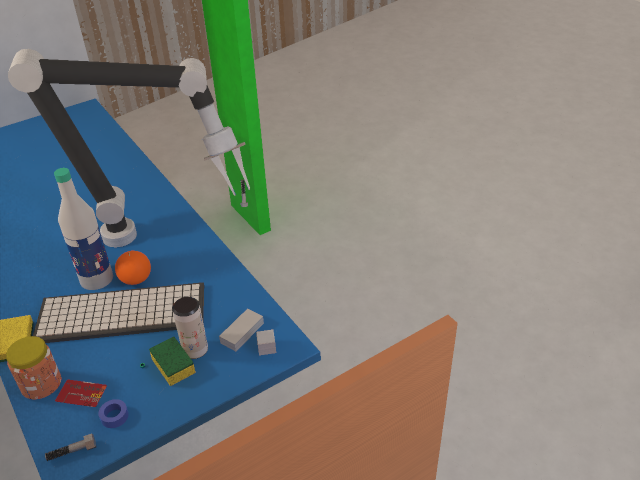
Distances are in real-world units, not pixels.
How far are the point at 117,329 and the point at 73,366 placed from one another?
0.115 m

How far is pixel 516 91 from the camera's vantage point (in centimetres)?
404.3

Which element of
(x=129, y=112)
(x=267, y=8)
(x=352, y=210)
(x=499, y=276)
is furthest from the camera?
(x=267, y=8)

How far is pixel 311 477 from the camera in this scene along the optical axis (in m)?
0.956

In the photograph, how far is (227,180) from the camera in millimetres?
1686

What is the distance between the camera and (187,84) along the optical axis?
157.9 centimetres

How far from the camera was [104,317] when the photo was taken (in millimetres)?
1494

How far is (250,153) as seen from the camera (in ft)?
9.268

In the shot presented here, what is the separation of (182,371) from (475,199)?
219.5cm

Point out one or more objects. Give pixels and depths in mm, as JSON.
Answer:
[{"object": "cube", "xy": [266, 342], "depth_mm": 1400}, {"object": "jar", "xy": [33, 367], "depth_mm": 1299}]

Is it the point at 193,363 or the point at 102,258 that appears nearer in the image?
the point at 193,363

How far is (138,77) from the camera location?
1.518m

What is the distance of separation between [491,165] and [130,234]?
224.7cm

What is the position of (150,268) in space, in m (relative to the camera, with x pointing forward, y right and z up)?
(1.587, -0.388, -0.065)

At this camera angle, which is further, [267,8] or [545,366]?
[267,8]

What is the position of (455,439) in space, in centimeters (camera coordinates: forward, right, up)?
(227.6, 44.5, -65.6)

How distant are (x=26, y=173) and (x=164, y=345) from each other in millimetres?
856

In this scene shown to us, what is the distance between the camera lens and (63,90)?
2.210 m
